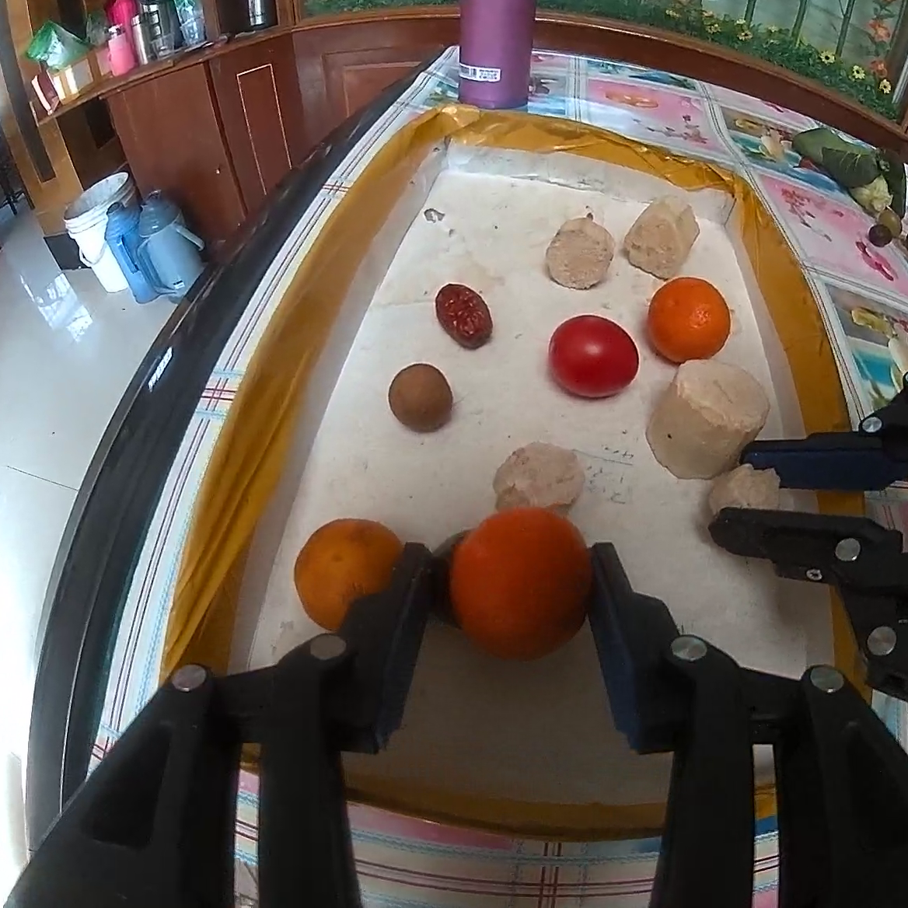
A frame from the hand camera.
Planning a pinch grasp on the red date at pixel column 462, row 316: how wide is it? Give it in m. approximately 0.019 m
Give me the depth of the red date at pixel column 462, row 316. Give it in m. approximately 0.178 m
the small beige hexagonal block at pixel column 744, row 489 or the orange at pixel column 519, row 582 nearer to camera the orange
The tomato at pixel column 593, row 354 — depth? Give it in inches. approximately 6.3 in
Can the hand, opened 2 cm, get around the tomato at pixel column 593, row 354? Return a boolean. false
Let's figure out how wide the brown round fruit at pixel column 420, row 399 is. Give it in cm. approximately 2.1 cm
